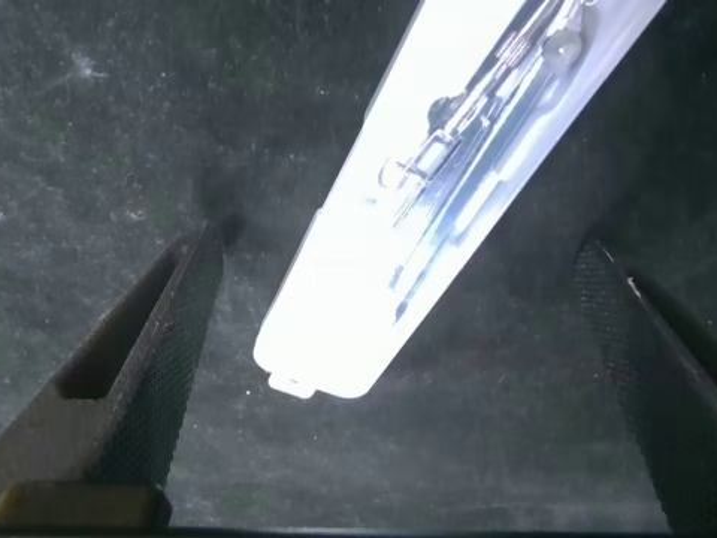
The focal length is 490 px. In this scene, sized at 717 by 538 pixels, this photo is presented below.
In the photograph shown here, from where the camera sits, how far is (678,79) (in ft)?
0.320

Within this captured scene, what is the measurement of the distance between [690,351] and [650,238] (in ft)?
0.136

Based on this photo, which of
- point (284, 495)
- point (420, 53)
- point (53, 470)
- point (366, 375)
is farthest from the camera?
point (284, 495)

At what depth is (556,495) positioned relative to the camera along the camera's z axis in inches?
7.52

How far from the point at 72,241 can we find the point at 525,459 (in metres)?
0.167

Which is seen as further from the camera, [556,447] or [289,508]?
[289,508]

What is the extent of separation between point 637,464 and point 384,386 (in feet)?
0.331

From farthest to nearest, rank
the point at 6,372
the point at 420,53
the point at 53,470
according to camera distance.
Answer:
the point at 6,372 → the point at 420,53 → the point at 53,470

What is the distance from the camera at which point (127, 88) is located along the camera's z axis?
0.106 metres

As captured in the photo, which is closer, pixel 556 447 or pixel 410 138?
pixel 410 138

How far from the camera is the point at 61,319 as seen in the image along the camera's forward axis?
151mm

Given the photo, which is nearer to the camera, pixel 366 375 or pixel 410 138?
pixel 410 138

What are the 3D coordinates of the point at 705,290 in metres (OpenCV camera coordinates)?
(0.092, 0.006, 0.126)

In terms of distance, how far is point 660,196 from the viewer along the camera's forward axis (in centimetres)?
11.2

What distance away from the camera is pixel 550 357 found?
0.146 metres

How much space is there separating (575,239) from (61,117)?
4.94 inches

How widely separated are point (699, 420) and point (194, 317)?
0.322 ft

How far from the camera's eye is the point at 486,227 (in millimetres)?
111

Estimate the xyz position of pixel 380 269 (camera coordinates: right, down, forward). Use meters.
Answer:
(0.005, 0.000, 0.119)

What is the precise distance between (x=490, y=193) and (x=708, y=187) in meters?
0.052

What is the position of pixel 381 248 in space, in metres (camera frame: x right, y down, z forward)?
(0.006, -0.005, 0.116)

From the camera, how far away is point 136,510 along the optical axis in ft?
0.200

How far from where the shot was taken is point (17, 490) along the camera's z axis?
0.063m
